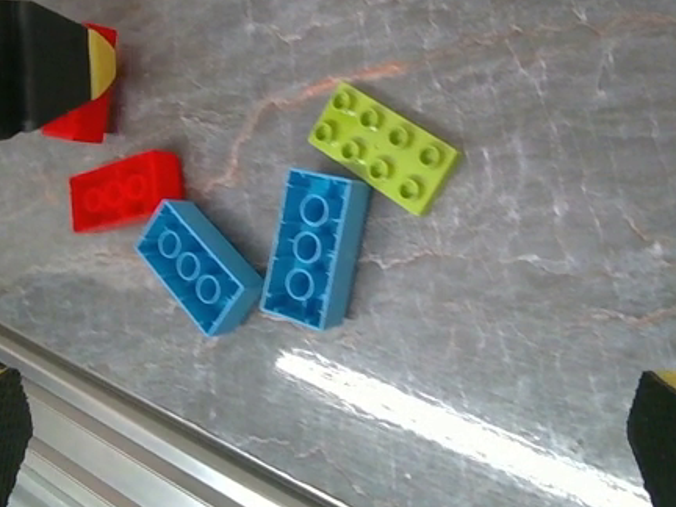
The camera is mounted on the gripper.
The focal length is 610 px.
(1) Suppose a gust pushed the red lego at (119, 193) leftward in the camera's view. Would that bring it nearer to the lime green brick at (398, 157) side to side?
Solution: no
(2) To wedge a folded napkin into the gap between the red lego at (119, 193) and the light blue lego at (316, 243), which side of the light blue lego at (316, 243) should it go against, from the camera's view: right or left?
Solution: left
